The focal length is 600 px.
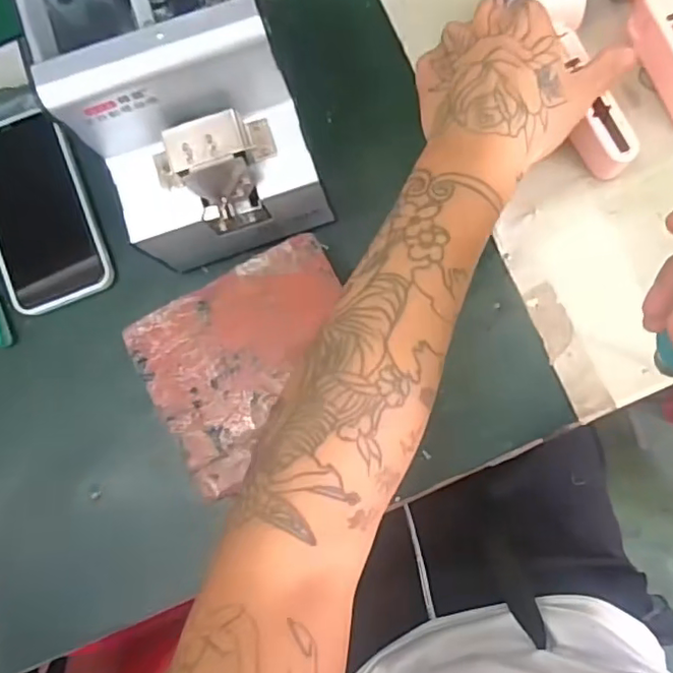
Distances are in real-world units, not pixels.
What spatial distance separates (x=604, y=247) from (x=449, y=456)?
0.19 meters

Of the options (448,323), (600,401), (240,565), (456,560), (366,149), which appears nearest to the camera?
(240,565)

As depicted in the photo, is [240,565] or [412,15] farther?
[412,15]

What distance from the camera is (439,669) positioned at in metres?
0.45

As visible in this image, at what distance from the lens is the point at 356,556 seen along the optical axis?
31.4 centimetres

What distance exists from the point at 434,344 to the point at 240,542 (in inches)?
5.52

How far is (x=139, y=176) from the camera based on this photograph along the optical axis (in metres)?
0.39

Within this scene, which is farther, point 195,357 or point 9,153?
point 9,153

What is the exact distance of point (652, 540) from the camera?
1.00 meters

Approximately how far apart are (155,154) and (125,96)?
4.6cm

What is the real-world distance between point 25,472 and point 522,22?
45.8cm

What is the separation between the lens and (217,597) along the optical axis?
0.908 ft

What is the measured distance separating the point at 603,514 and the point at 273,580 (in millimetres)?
406

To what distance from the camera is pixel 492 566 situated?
0.50m

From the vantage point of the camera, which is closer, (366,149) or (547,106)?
(547,106)

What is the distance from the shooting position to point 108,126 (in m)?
0.39

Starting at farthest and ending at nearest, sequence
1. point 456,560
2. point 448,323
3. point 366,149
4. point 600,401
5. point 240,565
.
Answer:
point 456,560
point 366,149
point 600,401
point 448,323
point 240,565

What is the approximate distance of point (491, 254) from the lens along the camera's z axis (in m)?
0.43

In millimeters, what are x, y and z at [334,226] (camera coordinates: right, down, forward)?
(2, -81, 451)

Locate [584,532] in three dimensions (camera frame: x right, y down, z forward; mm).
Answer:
(229, 180, 524)

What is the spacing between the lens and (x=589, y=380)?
406mm

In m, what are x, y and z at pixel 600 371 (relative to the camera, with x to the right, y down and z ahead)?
(0.189, 0.025, 0.407)

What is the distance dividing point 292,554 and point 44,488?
0.868 ft
